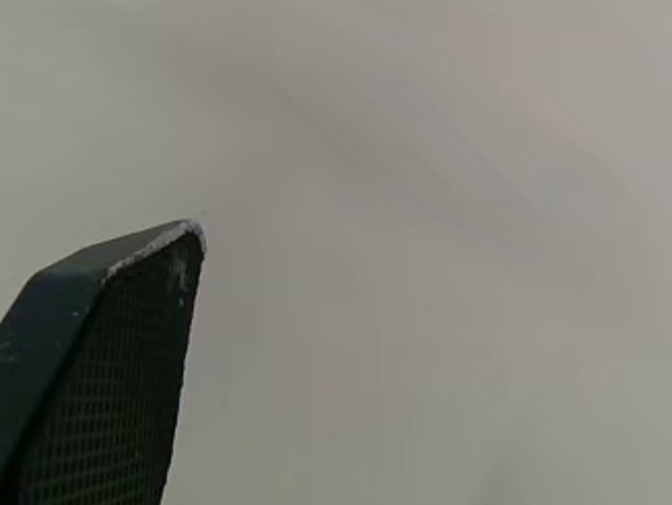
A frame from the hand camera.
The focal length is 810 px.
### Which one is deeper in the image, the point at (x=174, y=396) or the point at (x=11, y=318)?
The point at (x=174, y=396)

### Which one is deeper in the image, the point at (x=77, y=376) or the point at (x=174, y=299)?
The point at (x=174, y=299)

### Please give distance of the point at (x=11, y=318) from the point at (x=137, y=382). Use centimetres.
About 1.5 centimetres

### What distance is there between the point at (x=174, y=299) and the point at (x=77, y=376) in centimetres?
About 2.6 centimetres

